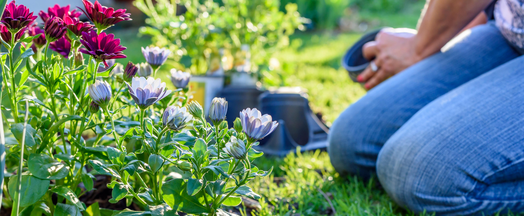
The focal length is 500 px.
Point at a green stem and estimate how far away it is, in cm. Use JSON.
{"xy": [114, 129], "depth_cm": 58.1}
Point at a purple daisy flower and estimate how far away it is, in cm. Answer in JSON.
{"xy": [101, 46], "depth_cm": 58.9}
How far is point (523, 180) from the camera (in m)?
0.783
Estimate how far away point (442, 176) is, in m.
0.782
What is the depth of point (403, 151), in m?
0.823
